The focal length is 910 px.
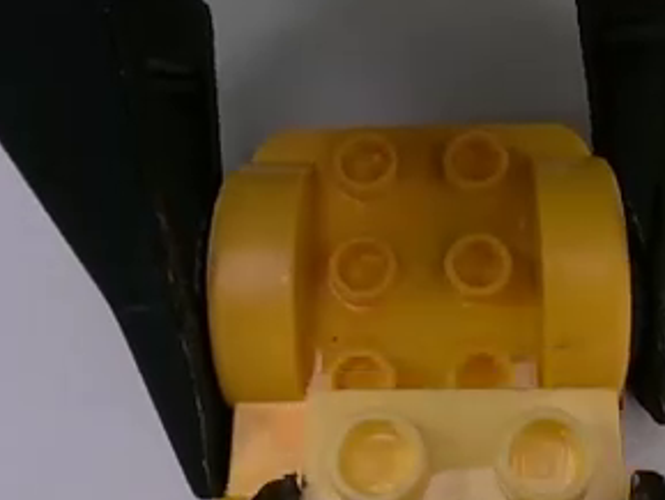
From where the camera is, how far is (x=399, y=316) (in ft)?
0.40

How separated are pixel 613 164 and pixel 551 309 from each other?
0.04 m

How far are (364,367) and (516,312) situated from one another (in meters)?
0.02

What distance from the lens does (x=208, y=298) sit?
0.12 metres

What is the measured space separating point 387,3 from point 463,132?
60 millimetres

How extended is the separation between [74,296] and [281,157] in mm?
52

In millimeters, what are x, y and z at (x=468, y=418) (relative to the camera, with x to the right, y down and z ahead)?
(14, 17, 94)

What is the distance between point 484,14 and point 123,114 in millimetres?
91

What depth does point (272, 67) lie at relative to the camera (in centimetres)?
17.4

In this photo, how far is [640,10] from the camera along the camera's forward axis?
119 millimetres

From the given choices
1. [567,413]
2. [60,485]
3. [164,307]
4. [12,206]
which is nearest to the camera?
[567,413]

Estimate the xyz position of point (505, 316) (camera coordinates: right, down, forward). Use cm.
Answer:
(2.3, 0.9, 11.9)

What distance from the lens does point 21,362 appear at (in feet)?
0.52

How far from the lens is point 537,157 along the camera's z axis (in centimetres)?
12.1

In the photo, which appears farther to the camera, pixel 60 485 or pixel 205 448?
pixel 60 485

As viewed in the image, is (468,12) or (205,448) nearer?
(205,448)

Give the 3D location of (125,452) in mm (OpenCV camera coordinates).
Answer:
(-32, 32, 150)

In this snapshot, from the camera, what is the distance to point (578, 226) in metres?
0.11

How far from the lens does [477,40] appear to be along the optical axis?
17.1 cm

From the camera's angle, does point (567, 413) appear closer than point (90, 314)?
Yes

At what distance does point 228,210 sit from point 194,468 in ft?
0.12

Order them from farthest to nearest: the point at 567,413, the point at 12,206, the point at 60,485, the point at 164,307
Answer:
the point at 12,206
the point at 60,485
the point at 164,307
the point at 567,413

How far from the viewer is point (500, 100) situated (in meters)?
0.17
